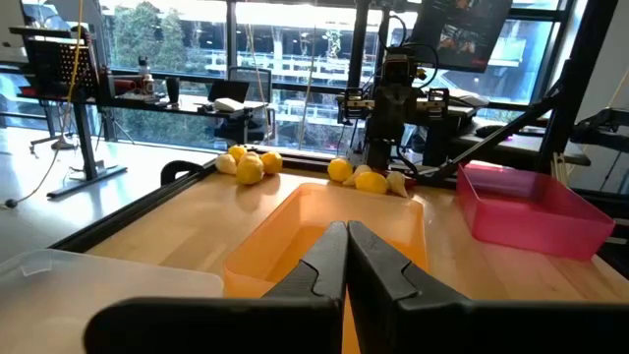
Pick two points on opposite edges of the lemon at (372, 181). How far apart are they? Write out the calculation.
True size ≈ 6.0 cm
Opposite edges: (356, 179), (386, 184)
Size in the image = √((386 - 356)² + (184 - 179)²) = 30 px
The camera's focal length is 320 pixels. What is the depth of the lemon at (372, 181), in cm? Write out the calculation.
Depth = focal length × true size / size in the image = 320 × 6.0 / 30 = 64.0 cm
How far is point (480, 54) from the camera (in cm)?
122.7
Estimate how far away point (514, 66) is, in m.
3.135
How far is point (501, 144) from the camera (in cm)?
90.7
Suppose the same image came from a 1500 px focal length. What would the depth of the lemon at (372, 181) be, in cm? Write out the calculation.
Depth = focal length × true size / size in the image = 1500 × 6.0 / 30 = 300.0 cm
